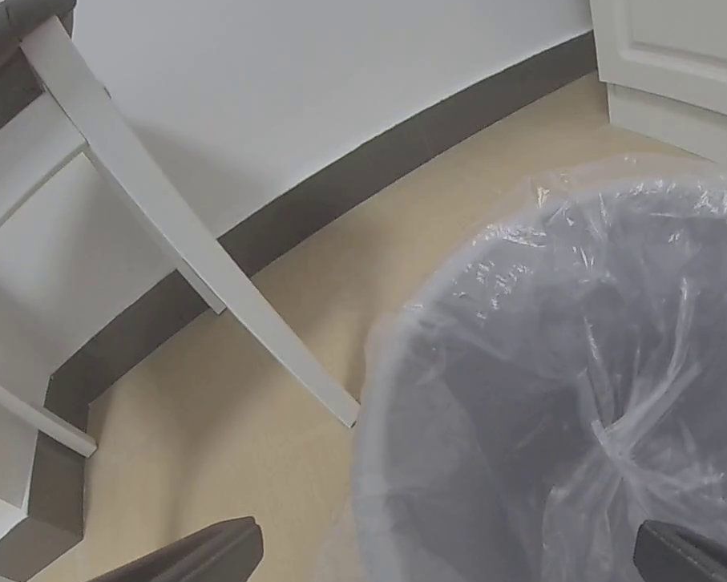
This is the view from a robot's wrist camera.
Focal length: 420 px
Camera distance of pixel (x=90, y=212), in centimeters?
58.5 cm

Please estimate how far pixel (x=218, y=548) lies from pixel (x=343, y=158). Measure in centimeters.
70.2 cm

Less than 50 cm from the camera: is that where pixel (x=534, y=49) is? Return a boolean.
false

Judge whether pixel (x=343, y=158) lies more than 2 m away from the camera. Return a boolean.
false

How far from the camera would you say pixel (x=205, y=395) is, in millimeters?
581 mm

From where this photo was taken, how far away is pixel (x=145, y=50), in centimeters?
51.9 cm

